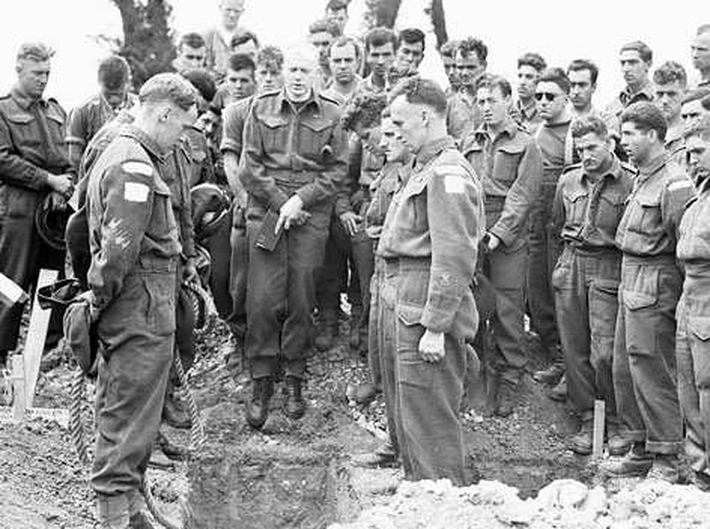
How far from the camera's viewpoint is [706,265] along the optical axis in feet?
22.5

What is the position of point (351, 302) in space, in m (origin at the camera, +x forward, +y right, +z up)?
(9.53, -0.03, -0.32)

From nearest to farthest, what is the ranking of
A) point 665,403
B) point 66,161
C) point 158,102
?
point 158,102 < point 665,403 < point 66,161

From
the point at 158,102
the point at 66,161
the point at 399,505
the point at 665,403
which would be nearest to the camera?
the point at 399,505

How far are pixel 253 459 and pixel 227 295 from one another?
1607mm

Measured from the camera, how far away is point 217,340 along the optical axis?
33.3 ft

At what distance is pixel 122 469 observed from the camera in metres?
6.02

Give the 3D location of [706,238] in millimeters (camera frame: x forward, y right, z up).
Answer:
(6793, 2064, 155)

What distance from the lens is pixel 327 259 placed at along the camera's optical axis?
9125mm

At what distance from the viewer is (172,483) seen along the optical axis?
7748 millimetres

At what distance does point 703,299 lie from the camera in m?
6.86

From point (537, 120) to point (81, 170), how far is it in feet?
12.8

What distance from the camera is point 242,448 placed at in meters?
8.42

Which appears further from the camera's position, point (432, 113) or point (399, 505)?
point (432, 113)

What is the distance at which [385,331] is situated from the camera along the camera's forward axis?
670 centimetres

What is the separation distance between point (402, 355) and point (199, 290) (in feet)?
5.31

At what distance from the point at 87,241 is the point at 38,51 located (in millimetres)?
3051

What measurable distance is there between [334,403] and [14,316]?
2.63 m

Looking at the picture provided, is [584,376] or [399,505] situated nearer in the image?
[399,505]

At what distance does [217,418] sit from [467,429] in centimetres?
190

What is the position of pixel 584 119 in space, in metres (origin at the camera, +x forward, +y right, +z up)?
(7.93, 1.57, 1.00)

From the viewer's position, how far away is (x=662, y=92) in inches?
335
